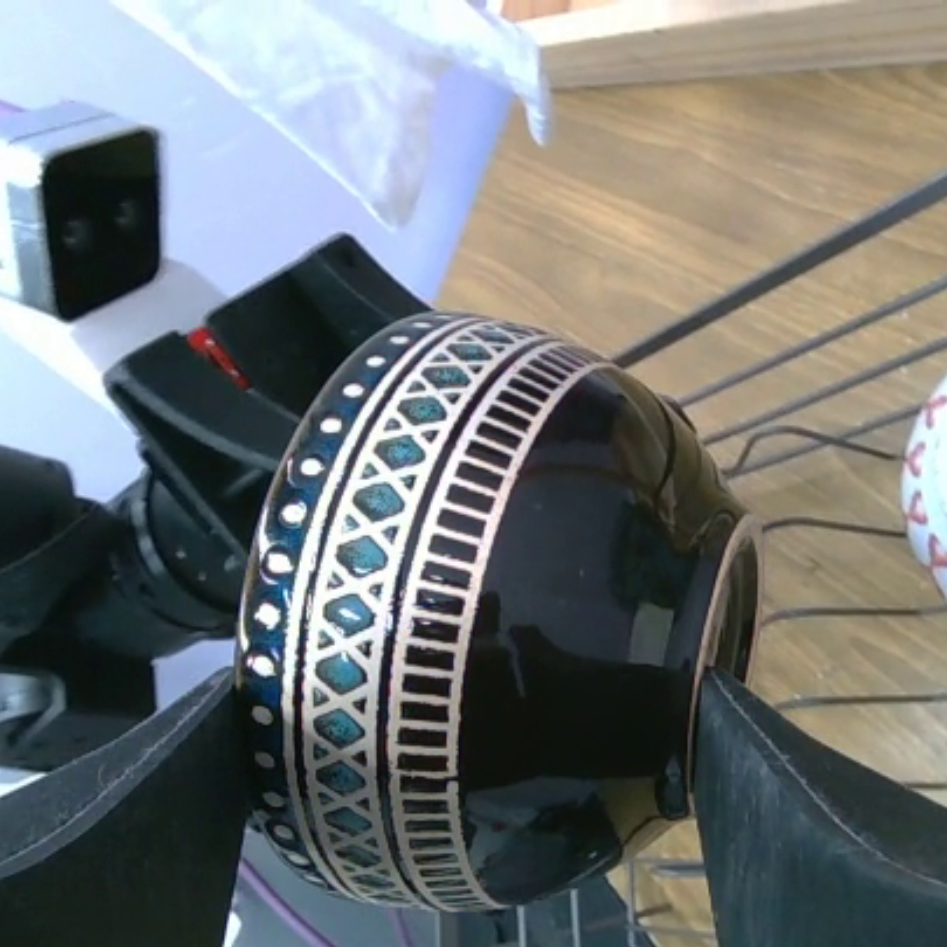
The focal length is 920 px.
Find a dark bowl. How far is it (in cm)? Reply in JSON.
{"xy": [459, 632], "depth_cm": 12.5}
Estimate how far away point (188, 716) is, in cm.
11.8
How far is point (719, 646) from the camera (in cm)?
15.0
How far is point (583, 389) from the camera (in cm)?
14.2
